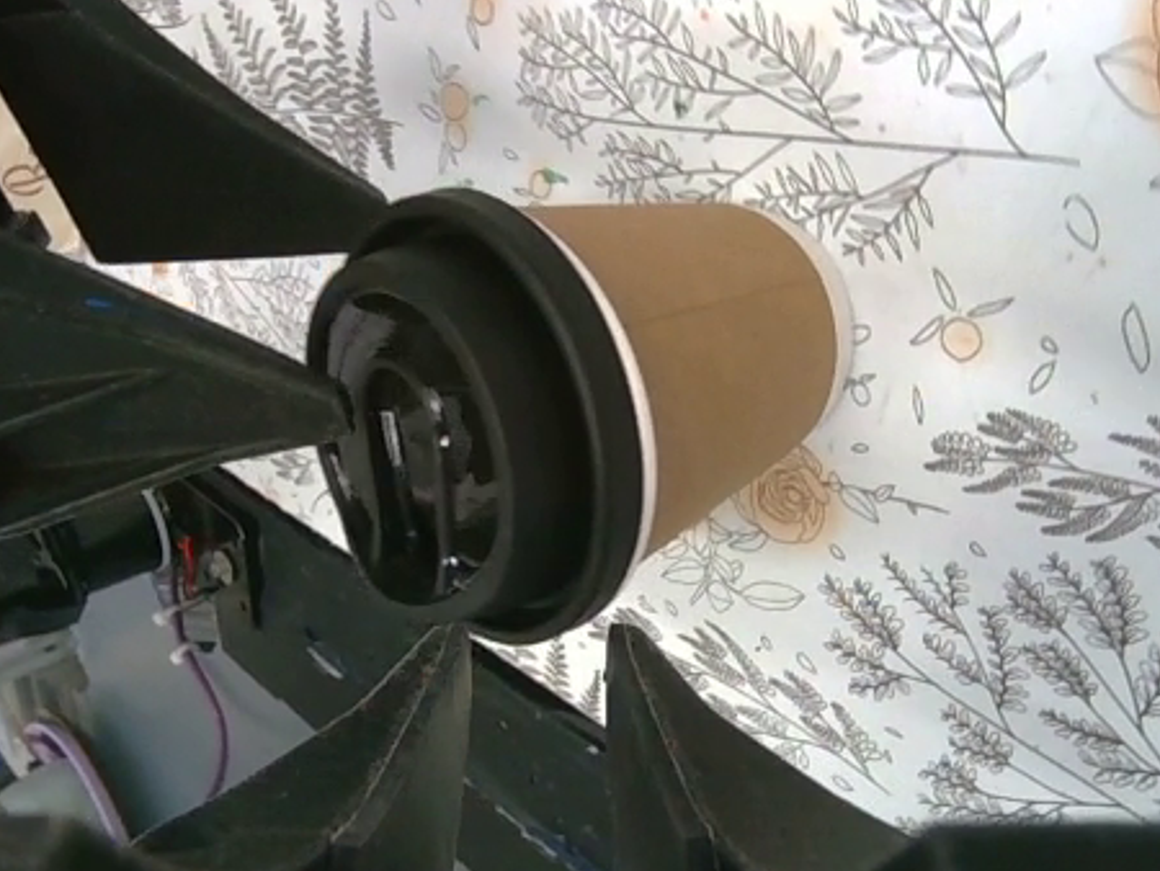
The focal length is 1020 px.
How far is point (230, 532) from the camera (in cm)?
53.0
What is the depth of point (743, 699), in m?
0.303
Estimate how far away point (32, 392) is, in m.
0.185
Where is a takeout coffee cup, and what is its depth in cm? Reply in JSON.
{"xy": [570, 377], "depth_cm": 16.7}
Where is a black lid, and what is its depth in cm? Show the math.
Pixel: (488, 508)
Endpoints: (424, 197), (523, 640)
Span in the image = √((523 - 424)² + (640 - 197)²) = 454 px
Real span ≈ 8.2 cm
Depth = focal length · real span / span in the image = 1020 · 8.2 / 454 = 18.4 cm
